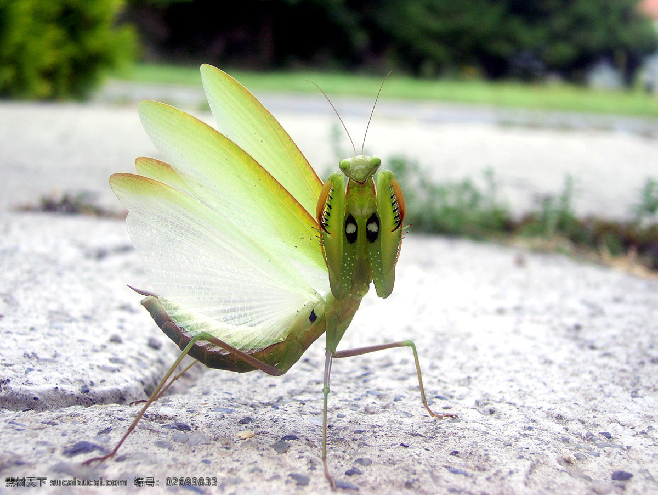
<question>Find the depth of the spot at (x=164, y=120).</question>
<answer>13.3 centimeters</answer>
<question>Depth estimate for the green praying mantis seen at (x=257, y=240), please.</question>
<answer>14.0 centimeters</answer>
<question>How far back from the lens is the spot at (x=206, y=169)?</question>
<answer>13.5 centimeters</answer>
